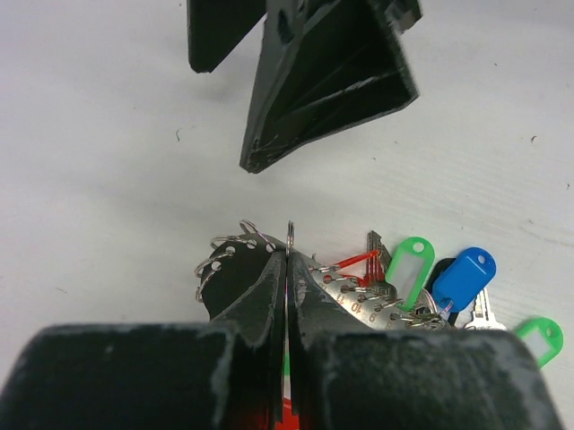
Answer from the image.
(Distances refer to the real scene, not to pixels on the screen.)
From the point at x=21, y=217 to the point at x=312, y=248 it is 18.8 cm.
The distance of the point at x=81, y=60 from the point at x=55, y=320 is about 19.3 cm.
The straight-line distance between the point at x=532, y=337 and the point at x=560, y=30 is 24.3 cm.
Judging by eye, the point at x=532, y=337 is 19.6 cm from the camera.
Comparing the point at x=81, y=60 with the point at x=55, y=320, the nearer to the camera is the point at x=55, y=320.
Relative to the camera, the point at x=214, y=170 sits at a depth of 23.3 cm.
